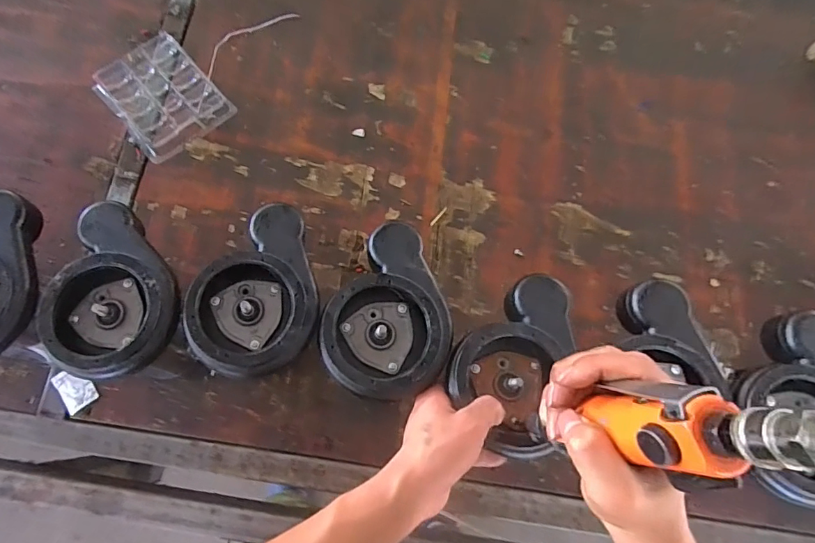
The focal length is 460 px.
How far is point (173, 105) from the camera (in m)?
0.676
